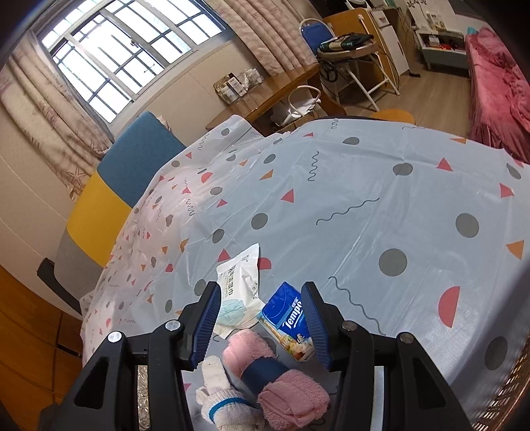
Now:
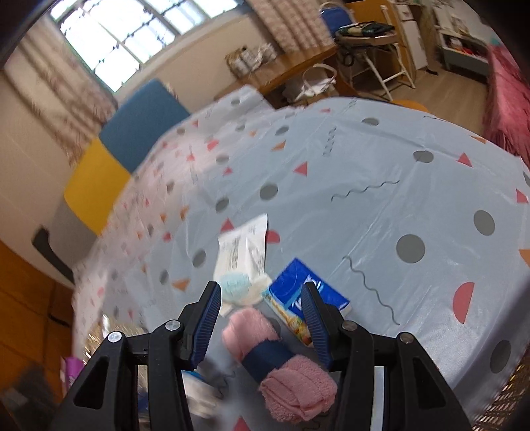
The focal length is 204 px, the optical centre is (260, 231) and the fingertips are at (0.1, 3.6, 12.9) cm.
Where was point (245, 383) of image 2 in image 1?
[244, 397]
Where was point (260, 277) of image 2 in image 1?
[254, 302]
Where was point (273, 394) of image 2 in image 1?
[269, 405]
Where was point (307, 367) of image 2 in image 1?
[299, 380]
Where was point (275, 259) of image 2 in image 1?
[267, 284]
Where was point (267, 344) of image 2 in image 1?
[263, 361]
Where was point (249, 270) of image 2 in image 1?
[243, 296]
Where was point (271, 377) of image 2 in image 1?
[267, 390]
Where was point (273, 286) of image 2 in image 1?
[265, 309]
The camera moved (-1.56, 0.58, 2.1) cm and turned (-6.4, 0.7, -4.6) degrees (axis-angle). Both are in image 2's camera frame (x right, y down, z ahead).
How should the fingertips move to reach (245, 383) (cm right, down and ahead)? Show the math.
Match in image 1: (244, 397)
Lens distortion: too large to triangulate
Depth by eye ≈ 17.5 cm
Right of the camera ≈ -1.6 cm
Down from the camera ≈ 16.3 cm
From the fingertips = (right, down, depth) - fingertips = (-1.6, 16.3, 17.5) - (0.1, 3.6, 12.9) = (-1.7, 12.7, 4.6) cm
Would closing now pinch that exact spot? no
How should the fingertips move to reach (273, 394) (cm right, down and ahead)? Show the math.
Match in image 1: (269, 405)
Lens distortion: too large to triangulate
Depth by eye ≈ 12.5 cm
Right of the camera ≈ 1.0 cm
Down from the camera ≈ 13.0 cm
From the fingertips = (right, down, depth) - fingertips = (1.0, 13.0, 12.5) - (0.1, 3.6, 12.9) = (0.9, 9.4, -0.4) cm
Would closing now pinch that exact spot? no
